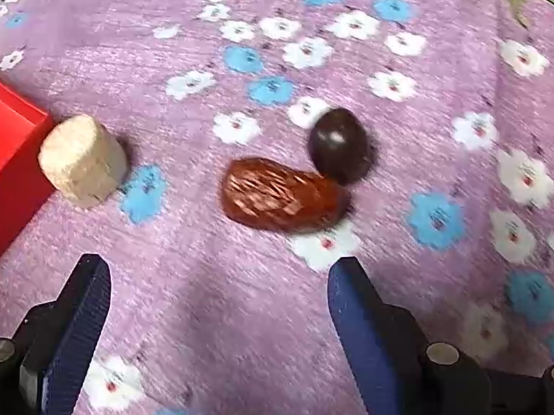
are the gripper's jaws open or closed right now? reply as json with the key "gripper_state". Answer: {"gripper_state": "open"}
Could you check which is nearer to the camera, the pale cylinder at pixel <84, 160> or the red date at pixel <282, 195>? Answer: red date
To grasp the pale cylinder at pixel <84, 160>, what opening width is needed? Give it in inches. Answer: 1.7
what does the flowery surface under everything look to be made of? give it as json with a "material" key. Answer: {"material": "fabric"}
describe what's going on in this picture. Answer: a wrinkly reddish-brown date-like fruit, a dark round fruit and a pale stubby cylinder are sitting on a purple cloth with white and blue flowers. part of something red shows at the left edge, and two dark gripper fingers reach in from the bottom.
